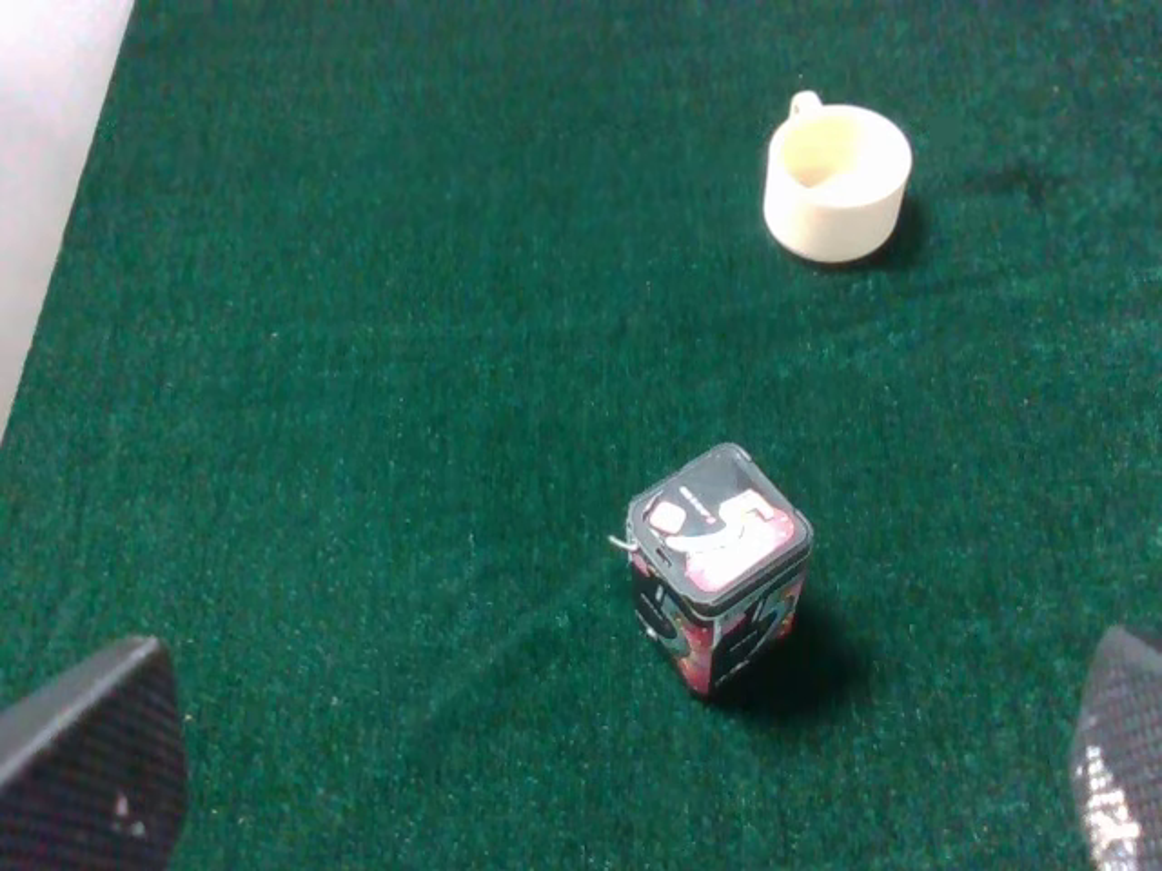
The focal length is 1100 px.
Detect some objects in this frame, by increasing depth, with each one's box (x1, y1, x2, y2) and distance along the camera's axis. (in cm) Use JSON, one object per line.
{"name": "small black tin box", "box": [617, 443, 813, 697], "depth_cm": 31.0}
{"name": "white cup", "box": [764, 91, 913, 263], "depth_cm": 47.9}

